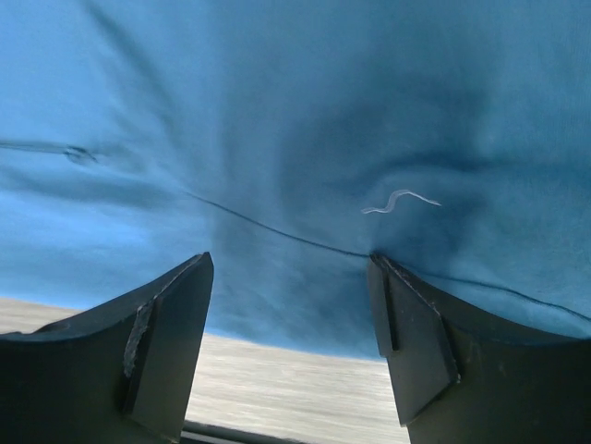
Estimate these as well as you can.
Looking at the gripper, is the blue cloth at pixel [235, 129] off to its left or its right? left
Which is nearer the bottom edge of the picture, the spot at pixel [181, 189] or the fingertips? the fingertips
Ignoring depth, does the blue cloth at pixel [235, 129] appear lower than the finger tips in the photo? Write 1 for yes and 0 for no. 0
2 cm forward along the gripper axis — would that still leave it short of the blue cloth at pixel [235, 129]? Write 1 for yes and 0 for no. 1
